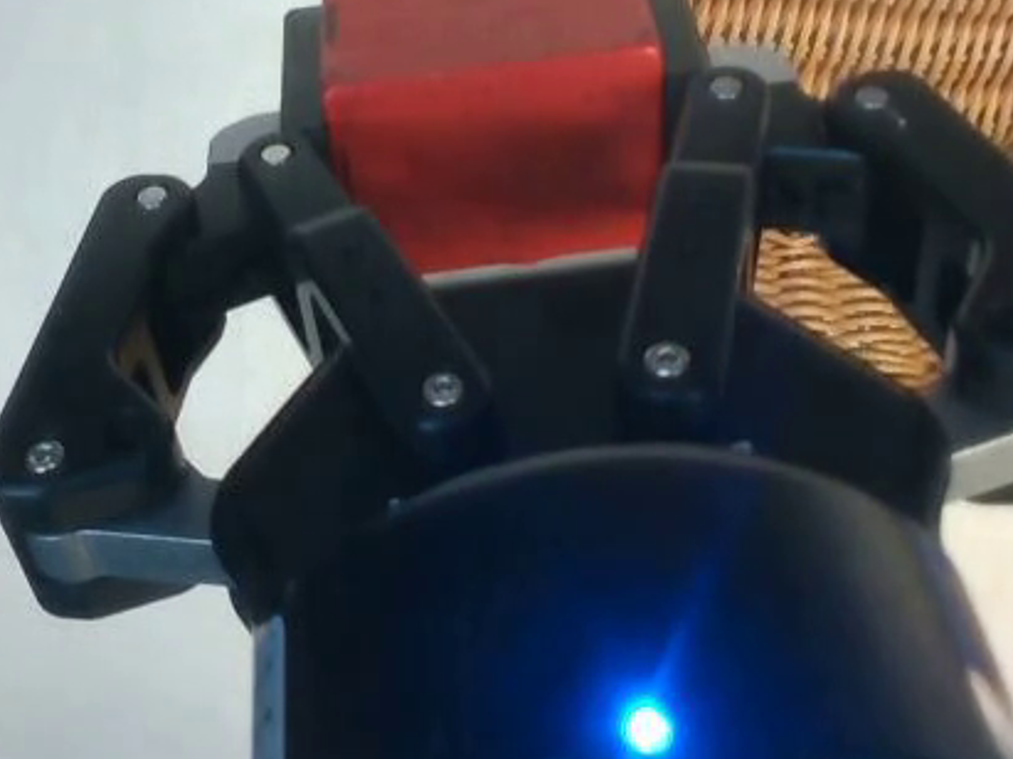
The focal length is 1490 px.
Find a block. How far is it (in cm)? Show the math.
Position in the image: (494, 82)
Edge pixels: (323, 113), (663, 69)
Apparent size = √((663 − 323)² + (113 − 69)²) = 343 px
Real size ≈ 4.1 cm
Depth = focal length × real size / apparent size = 1490 × 4.1 / 343 = 17.8 cm
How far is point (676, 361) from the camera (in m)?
0.13
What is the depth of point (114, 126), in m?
0.50
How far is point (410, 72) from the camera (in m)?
0.18
